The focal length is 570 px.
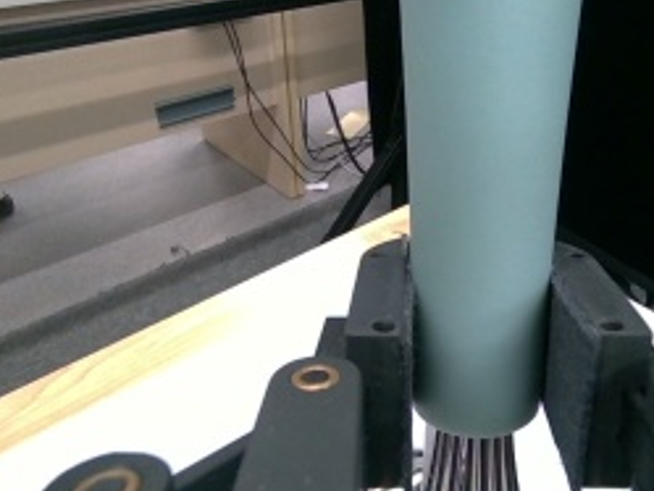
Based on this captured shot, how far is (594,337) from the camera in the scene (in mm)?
72

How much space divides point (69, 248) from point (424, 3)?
5.892 ft

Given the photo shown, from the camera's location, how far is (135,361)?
52.4cm

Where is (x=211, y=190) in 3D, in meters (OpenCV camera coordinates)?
(-0.367, -0.179, 1.946)

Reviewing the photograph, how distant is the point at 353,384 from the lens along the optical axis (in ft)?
0.228

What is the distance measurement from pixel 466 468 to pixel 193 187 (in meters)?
1.935

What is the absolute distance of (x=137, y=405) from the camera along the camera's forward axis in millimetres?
463

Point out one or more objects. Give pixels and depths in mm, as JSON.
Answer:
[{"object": "pale green handle", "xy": [487, 177], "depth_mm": 78}]

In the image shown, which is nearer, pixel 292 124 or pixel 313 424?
pixel 313 424

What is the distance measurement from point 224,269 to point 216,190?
422 millimetres

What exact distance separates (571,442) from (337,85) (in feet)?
5.738

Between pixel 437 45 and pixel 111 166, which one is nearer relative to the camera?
pixel 437 45

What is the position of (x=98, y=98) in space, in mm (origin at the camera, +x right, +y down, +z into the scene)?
(-515, -337, 1403)

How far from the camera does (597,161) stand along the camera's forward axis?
94.7 cm

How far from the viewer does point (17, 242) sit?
5.755 feet

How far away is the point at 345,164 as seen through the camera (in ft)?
6.599

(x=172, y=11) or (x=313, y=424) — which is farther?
(x=172, y=11)

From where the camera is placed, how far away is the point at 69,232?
5.850 feet
